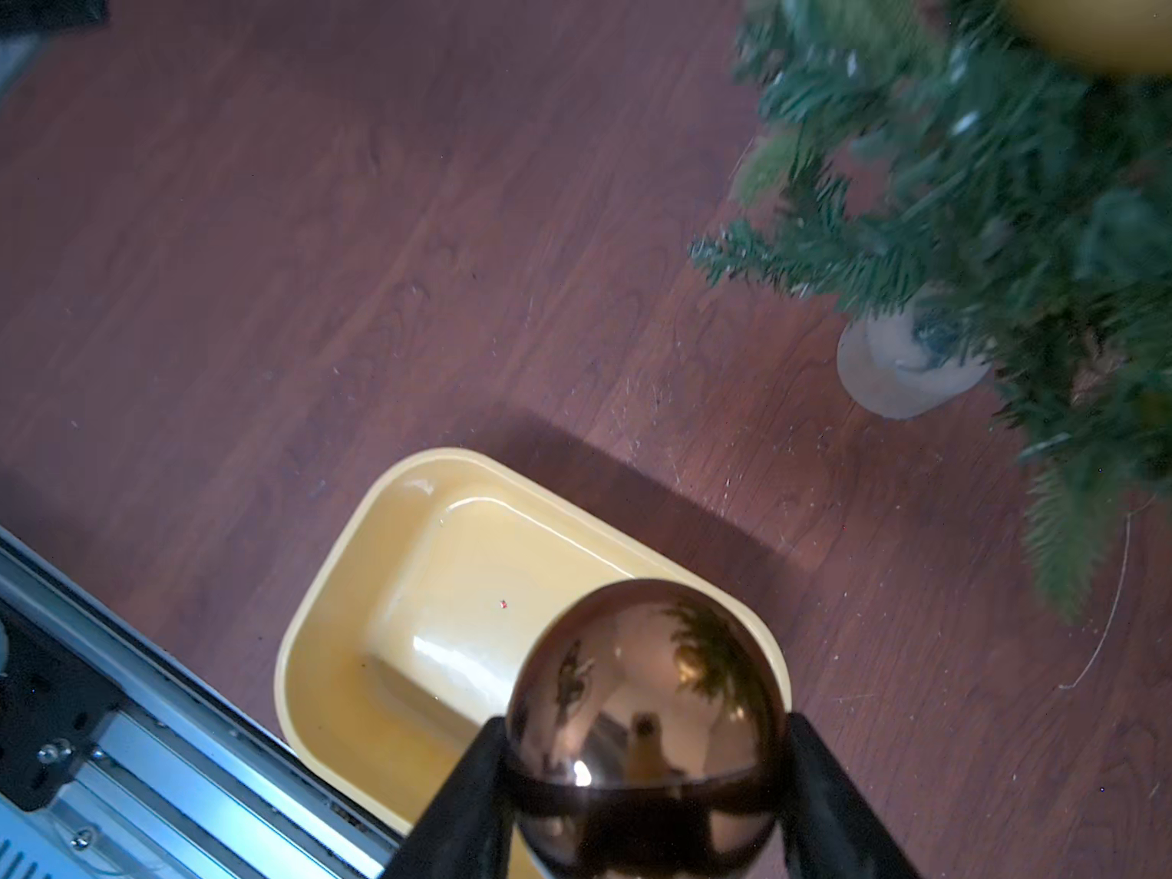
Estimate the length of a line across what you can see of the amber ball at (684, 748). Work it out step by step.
Actual size ≈ 4.1 cm
Endpoints: (509, 748), (782, 748)
Apparent size = 782 - 509 = 273 px
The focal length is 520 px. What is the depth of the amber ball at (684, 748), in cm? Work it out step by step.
Distance from the camera = focal length × actual size / apparent size = 520 × 4.1 / 273 = 7.8 cm
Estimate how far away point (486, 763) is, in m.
0.07
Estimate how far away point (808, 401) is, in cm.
34.7
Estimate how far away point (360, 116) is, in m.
0.38
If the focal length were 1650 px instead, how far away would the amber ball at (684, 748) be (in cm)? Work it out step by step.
Distance from the camera = focal length × actual size / apparent size = 1650 × 4.1 / 273 = 24.8 cm
